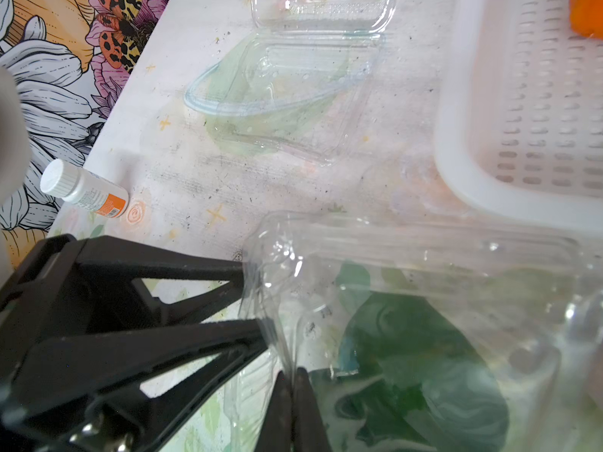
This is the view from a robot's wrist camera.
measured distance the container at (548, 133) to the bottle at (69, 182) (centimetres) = 45
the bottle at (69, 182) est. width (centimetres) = 4
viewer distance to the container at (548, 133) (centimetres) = 19
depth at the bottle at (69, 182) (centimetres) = 29
